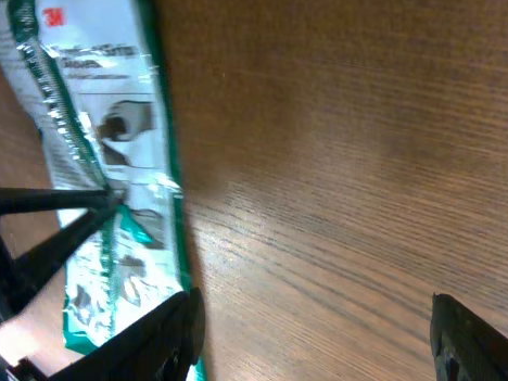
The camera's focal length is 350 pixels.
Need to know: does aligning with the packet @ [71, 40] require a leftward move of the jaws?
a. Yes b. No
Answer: a. Yes
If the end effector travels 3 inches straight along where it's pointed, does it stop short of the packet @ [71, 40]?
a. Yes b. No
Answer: a. Yes
